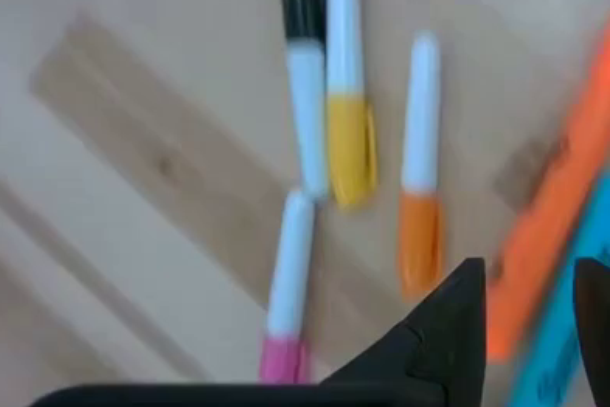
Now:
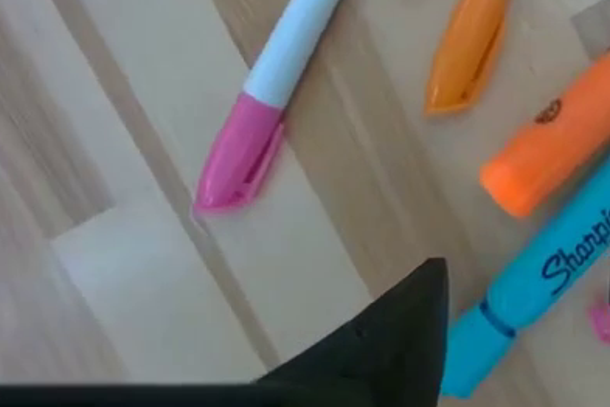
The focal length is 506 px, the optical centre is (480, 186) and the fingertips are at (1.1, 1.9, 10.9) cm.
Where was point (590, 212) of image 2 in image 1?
[556, 335]
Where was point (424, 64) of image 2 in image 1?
[393, 260]
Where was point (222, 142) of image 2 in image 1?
[266, 374]
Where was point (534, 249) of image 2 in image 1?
[528, 376]
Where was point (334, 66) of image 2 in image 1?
[327, 282]
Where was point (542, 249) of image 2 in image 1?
[533, 375]
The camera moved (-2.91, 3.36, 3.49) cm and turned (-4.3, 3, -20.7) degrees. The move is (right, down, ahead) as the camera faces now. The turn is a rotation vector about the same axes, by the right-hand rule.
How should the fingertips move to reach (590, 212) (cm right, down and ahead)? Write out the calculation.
Same point in image 1: (556, 335)
Lens distortion: small
With the camera's turn undone = (556, 335) rotated by (4.3, -3, 20.7) degrees = (479, 307)
Disparity in x = 479 - 590 = -111 px
Pixels from centre = 479 - 480 = -1 px
Depth = (focal length · move right - pixels from centre · move ahead) / disparity = (506 · (-2.91) - (-1) · 3.49) / (-111) = (-1472.46 - (-3.49)) / (-111) = -1468.97 / (-111) = 13.2 cm
Right of the camera = (x - centre x) · depth / focal length = (590 - 480) · 13.2 / 506 = 2.9 cm
Down from the camera = (y - centre y) · depth / focal length = (212 - 186) · 13.2 / 506 = 0.7 cm
From the fingertips = (right, down, depth) - fingertips = (2.9, 0.7, 13.2) - (1.1, 1.9, 10.9) = (1.8, -1.2, 2.3) cm
Between the fingers? no
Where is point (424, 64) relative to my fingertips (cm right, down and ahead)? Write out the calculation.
Same point in image 1: (393, 260)
Lens distortion: small
With the camera's turn undone = (393, 260) rotated by (4.3, -3, 20.7) degrees = (353, 183)
Disparity in y = 183 - 64 = 119 px
Pixels from centre = 183 - 186 = -3 px
Depth = (focal length · move down - pixels from centre · move ahead) / disparity = (506 · 3.36 - (-3) · 3.49) / 119 = (1700.16 - (-10.47)) / 119 = 1710.63 / 119 = 14.4 cm
Right of the camera = (x - centre x) · depth / focal length = (424 - 480) · 14.4 / 506 = -1.6 cm
Down from the camera = (y - centre y) · depth / focal length = (64 - 186) · 14.4 / 506 = -3.5 cm
From the fingertips = (right, down, depth) - fingertips = (-1.6, -3.5, 14.4) - (1.1, 1.9, 10.9) = (-2.7, -5.4, 3.5) cm
Between the fingers? no
